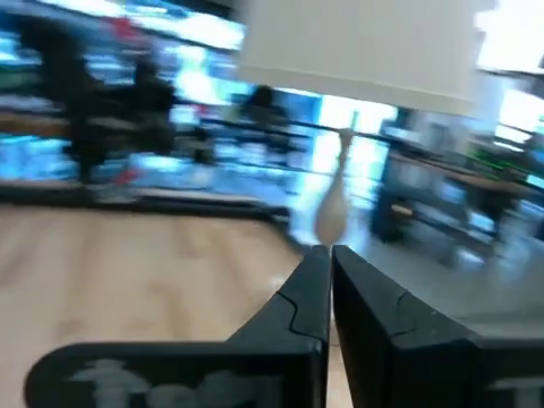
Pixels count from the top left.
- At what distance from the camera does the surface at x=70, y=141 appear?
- Approximately 0.66 m
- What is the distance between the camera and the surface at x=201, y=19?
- Approximately 3.20 m
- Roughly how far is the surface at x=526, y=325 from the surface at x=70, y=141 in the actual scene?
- Approximately 2.77 m
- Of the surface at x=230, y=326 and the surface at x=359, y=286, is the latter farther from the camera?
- Nope
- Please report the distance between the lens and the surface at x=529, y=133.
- Approximately 3.37 m
